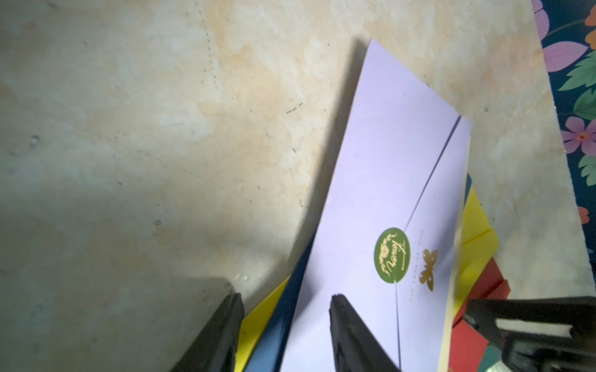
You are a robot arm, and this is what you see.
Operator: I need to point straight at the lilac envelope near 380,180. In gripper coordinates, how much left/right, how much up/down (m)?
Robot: 0.058 meters right, 0.031 meters up
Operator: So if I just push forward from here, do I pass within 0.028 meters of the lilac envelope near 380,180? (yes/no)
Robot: no
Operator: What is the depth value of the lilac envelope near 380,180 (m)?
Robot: 0.132 meters
